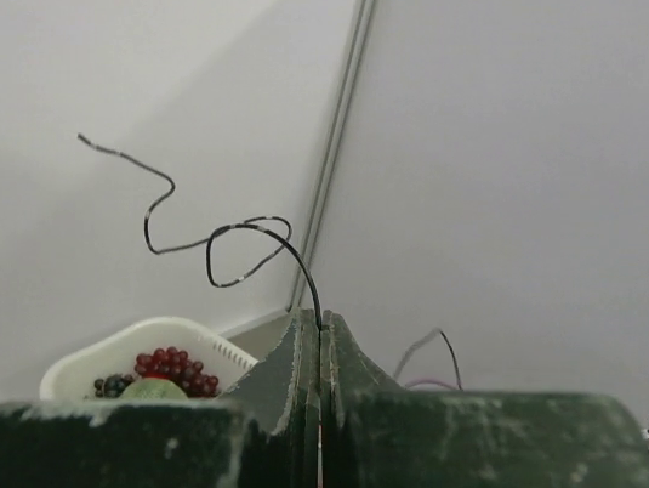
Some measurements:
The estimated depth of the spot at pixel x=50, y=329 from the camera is 0.780 meters.
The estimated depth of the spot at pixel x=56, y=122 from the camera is 0.651 meters.
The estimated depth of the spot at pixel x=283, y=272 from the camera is 1.186 meters.
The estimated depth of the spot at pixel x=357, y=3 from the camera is 0.968 meters.
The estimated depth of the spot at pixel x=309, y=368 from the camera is 0.093 meters.
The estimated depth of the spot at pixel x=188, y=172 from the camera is 0.848 meters.
